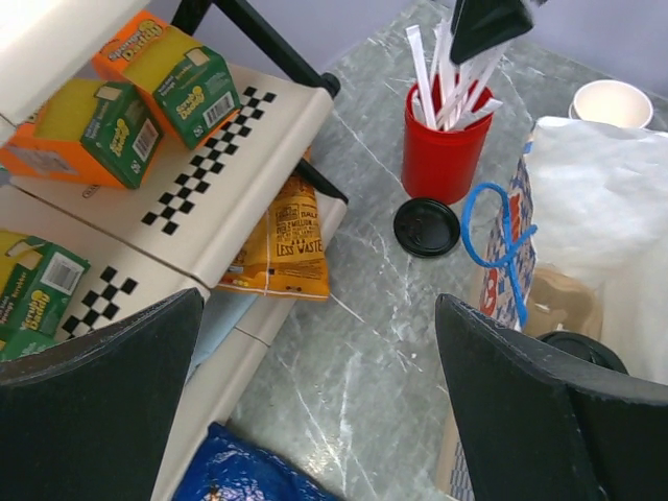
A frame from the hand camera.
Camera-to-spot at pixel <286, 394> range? 51.0 centimetres
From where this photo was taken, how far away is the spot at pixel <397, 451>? 46.9 centimetres
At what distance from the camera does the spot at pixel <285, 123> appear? 40.3 centimetres
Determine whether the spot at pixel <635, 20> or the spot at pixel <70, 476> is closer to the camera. The spot at pixel <70, 476>
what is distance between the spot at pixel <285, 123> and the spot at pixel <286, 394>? 32.3 centimetres
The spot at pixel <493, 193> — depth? 60.7 centimetres
